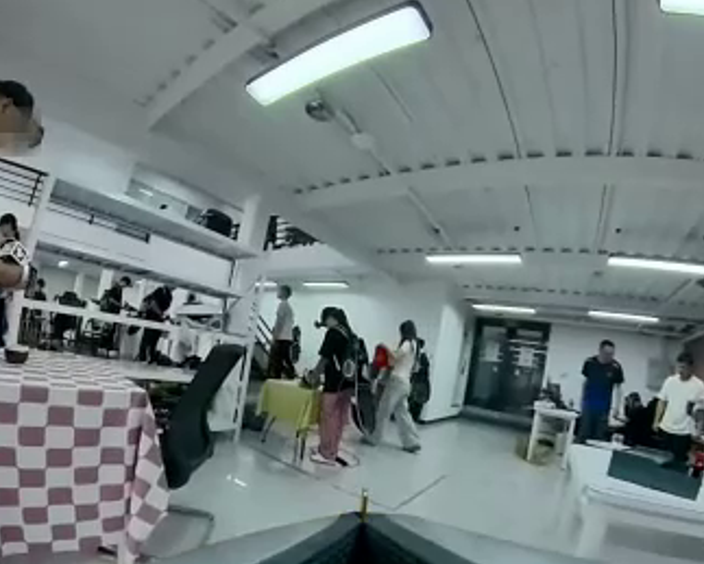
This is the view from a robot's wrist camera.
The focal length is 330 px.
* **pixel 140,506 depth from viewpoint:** 2.8ft
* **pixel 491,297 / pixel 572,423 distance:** 8.0ft
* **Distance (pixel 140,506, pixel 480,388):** 17.8ft
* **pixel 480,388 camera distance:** 17.3ft
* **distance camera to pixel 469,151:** 9.5ft
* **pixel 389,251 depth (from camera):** 17.9ft
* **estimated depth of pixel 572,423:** 12.2ft
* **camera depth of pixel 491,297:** 17.8ft
